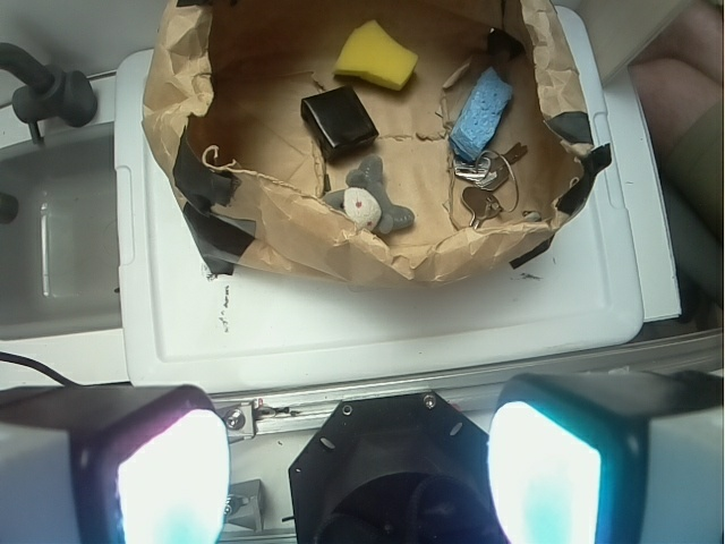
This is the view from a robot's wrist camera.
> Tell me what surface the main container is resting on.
It is resting on a white plastic lid or board beside a grey sink.
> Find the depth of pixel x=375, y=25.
Around 0.278 metres.
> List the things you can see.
There is a yellow sponge, a blue sponge-like block, a black box, a small grey and white toy, some keys, a brown paper container with black tape, a white lid, a grey sink with a tap, part of a person's leg, and a gripper.
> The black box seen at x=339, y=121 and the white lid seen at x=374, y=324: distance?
Around 0.154 metres.
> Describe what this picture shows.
A gripper with two glowing fingertips is pointed at an open, taped brown paper container holding several small items, next to a grey sink.
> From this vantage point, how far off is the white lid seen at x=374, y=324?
Around 0.287 metres.
